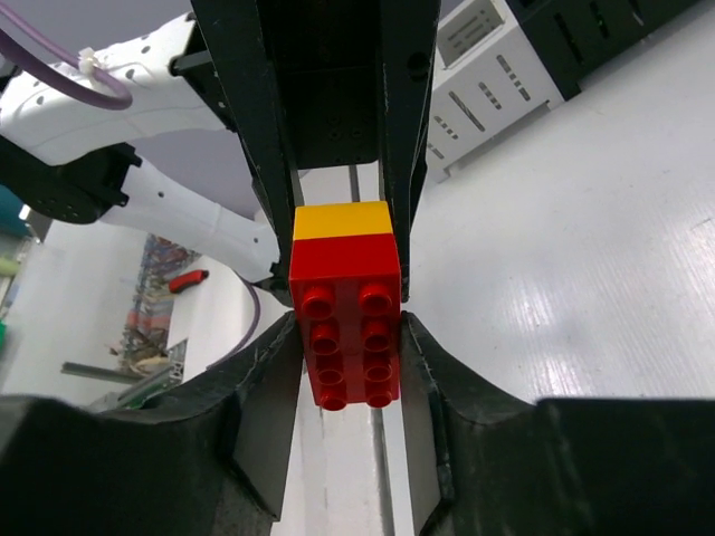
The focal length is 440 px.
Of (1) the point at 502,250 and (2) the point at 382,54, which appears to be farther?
(1) the point at 502,250

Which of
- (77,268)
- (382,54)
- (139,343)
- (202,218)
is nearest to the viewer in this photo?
(382,54)

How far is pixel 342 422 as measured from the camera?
0.573 metres

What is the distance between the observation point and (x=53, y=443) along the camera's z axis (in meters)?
0.035

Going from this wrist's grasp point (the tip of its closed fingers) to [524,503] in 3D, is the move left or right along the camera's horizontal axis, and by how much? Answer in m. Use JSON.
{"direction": "right", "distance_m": 0.019}

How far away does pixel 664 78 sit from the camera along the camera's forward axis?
17.81 inches

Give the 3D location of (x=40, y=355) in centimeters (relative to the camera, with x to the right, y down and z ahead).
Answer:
(-149.0, 41.3, 198.5)

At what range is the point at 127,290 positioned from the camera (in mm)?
2392

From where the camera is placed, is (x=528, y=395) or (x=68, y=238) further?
(x=68, y=238)

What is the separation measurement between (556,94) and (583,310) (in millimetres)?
264

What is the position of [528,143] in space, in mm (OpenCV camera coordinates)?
(201, -151, 540)

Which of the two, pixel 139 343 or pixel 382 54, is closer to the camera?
pixel 382 54

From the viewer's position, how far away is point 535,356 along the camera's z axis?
0.439 m

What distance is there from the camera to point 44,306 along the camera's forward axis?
211.8 cm

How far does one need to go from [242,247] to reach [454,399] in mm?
478

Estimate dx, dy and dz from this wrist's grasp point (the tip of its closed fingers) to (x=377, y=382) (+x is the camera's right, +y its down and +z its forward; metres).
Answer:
(0.009, 0.022, 0.003)

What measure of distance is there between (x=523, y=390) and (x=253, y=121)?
15.23 inches

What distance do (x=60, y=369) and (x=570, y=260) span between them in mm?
2226

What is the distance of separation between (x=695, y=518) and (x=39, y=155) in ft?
1.480

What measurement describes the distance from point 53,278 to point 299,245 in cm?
261.5

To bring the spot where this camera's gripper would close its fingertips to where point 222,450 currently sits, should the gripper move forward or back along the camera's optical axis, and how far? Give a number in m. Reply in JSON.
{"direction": "back", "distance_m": 0.084}

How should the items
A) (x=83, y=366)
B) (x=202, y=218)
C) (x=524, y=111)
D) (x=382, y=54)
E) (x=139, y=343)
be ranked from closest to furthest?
(x=382, y=54) < (x=202, y=218) < (x=524, y=111) < (x=83, y=366) < (x=139, y=343)

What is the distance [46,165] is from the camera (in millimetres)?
367

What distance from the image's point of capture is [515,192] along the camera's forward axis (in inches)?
20.74

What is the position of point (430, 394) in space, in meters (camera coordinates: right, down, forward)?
(0.012, 0.023, 0.079)

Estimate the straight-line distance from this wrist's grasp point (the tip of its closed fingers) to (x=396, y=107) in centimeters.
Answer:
7.4

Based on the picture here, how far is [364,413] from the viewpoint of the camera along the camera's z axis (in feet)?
1.815
